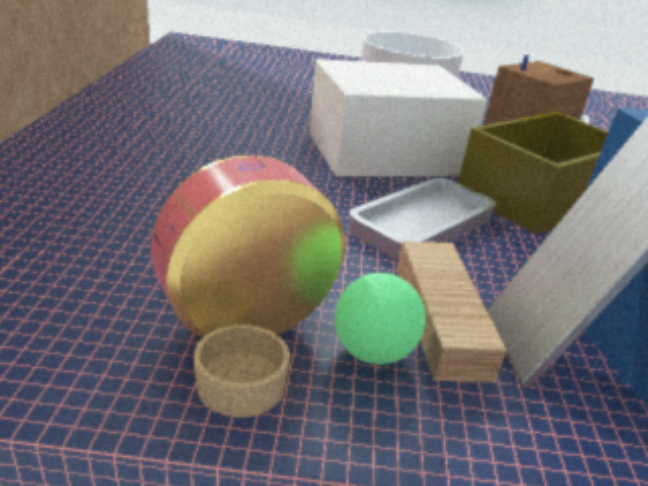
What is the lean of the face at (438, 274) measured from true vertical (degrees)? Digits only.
90
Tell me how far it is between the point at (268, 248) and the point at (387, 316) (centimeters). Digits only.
6.0
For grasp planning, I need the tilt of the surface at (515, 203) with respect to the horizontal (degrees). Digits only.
90
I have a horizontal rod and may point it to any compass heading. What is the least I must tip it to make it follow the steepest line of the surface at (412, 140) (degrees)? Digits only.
90
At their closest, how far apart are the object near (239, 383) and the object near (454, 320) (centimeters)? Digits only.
7.0
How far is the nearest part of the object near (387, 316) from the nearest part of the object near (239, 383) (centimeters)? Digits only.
2.7
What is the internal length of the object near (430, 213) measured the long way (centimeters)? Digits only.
9.9
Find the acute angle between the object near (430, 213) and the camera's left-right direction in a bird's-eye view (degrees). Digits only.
45
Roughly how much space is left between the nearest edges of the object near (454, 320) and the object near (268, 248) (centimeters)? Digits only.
4.6
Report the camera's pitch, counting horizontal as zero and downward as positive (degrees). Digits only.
30
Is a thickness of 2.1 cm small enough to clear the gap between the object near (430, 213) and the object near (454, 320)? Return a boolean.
False
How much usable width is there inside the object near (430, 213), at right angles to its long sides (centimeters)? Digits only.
4.5
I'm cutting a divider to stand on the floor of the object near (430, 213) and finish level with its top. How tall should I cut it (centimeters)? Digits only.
0.8
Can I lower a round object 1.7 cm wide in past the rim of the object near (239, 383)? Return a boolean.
True
